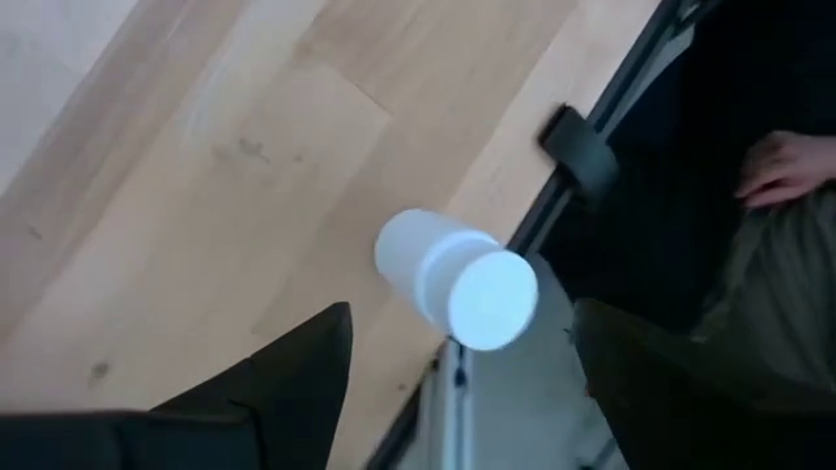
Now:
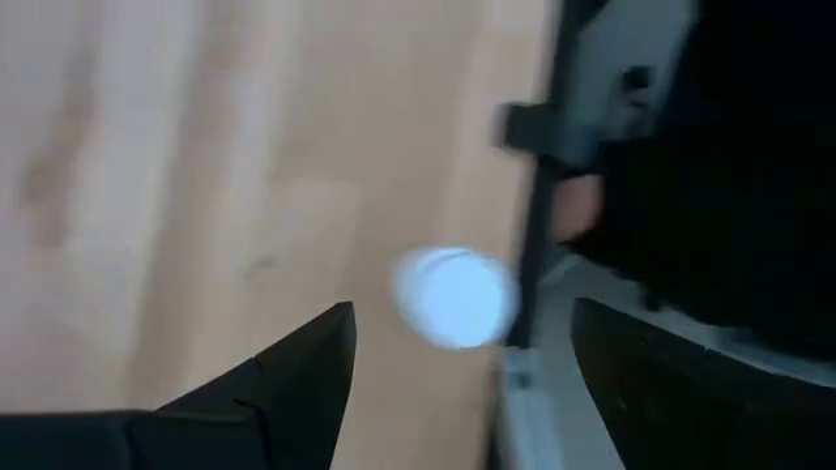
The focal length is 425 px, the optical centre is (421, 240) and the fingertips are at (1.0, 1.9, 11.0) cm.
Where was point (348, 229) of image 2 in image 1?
[361, 157]
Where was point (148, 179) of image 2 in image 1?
out of view
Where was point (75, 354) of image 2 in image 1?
out of view
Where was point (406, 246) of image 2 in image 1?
[413, 203]
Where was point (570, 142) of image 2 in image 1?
[591, 167]
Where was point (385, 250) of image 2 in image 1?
[390, 198]
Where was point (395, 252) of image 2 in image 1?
[399, 206]
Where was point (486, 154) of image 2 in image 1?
[524, 141]
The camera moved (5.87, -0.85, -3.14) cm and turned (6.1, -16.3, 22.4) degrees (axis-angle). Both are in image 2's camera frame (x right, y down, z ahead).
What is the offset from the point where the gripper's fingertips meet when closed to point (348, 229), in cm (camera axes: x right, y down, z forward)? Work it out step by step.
Match in image 1: (361, 157)
Lens distortion: small
Corrected for the turn = (361, 157) rotated by (-6.1, 16.3, -22.4) degrees = (462, 208)
Parallax in x = 462 − 348 = 114 px
Pixels from centre = 462 − 421 = 41 px
Depth = (focal length × move right − pixels from centre × move ahead) ÷ parallax = (425 × 5.87 − 41 × (-3.14)) ÷ 114 = (2494.75 − (-128.74)) ÷ 114 = 2623.49 ÷ 114 = 23.0 cm
Right of the camera = (x − centre x) × depth ÷ focal length = (348 − 421) × 23.0 ÷ 425 = -4.0 cm
Down from the camera = (y − centre y) × depth ÷ focal length = (229 − 240) × 23.0 ÷ 425 = -0.6 cm
From the fingertips = (right, down, depth) − fingertips = (-4.0, -0.6, 23.0) − (1.0, 1.9, 11.0) = (-5.0, -2.5, 12.0) cm
Between the fingers? no
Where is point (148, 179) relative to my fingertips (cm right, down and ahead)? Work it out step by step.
Match in image 1: out of view, so can't triangulate
Depth ≈ 21.2 cm
Right of the camera ≈ -13.8 cm
Down from the camera ≈ -3.1 cm
From the fingertips = (right, down, depth) − fingertips = (-13.8, -3.1, 21.2) − (1.0, 1.9, 11.0) = (-14.8, -5.0, 10.2) cm
Between the fingers? no
